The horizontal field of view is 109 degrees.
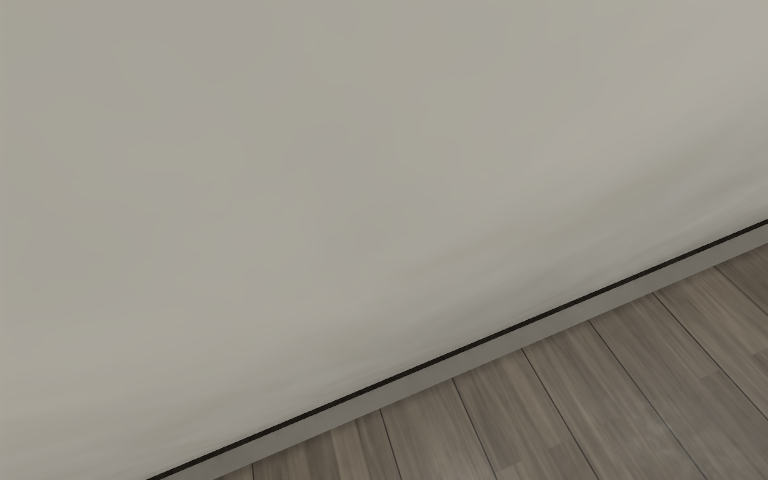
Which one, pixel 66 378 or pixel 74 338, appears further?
pixel 66 378

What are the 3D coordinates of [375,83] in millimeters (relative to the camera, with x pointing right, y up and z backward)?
(-4, 76, -135)

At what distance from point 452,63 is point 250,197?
134 millimetres

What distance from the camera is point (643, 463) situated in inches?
49.50

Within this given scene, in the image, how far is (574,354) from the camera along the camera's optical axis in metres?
1.495

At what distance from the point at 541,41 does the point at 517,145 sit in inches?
3.05

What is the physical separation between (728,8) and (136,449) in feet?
3.858

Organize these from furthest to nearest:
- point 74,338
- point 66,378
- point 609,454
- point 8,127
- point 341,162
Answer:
point 609,454
point 66,378
point 74,338
point 341,162
point 8,127

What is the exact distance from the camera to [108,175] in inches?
5.00

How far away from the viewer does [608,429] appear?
1.329 m

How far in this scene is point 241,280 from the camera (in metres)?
0.235

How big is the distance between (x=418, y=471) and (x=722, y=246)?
2110mm

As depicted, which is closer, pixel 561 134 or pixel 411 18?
pixel 411 18

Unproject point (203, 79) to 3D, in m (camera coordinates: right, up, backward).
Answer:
(-0.071, 0.063, -0.110)

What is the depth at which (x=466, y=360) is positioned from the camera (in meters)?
1.477

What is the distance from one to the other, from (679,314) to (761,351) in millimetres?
346

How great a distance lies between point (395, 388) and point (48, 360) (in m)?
1.436

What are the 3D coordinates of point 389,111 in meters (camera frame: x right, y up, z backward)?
(0.003, 0.070, -0.151)

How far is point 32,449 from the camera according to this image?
16.01 inches

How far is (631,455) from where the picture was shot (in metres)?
1.275

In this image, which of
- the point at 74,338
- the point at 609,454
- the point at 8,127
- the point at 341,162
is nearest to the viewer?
the point at 8,127

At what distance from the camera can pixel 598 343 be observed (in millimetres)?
1507

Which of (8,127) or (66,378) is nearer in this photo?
(8,127)
